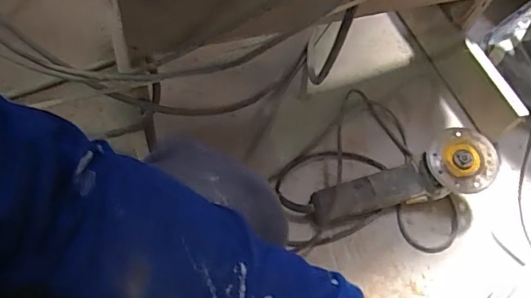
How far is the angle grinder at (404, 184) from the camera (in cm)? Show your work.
Edge pixels: (308, 201), (499, 156)
Actual size ≈ 30.2 cm
Apparent size = sqrt((499 - 308)^2 + (201 - 156)^2) = 196 px
Focal length ≈ 470 px
Distance from the camera = focal length * actual size / apparent size = 470 * 30.2 / 196 = 72.4 cm
